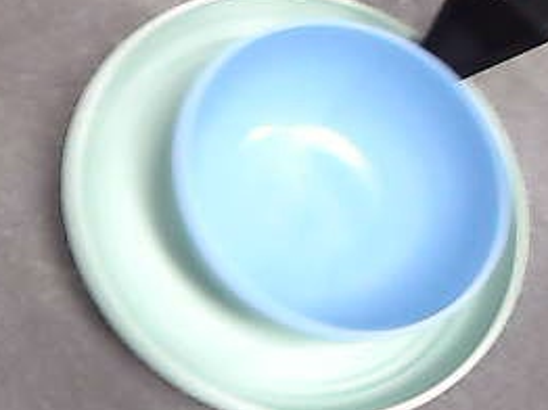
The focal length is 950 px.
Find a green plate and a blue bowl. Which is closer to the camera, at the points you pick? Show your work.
Green plate: at (264, 373), depth ~ 38.7 cm
Blue bowl: at (344, 191), depth ~ 44.7 cm
Comparison: 38.7 < 44.7
Closer to the camera: green plate
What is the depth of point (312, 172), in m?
0.450
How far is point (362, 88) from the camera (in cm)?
44.9
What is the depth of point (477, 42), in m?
0.451
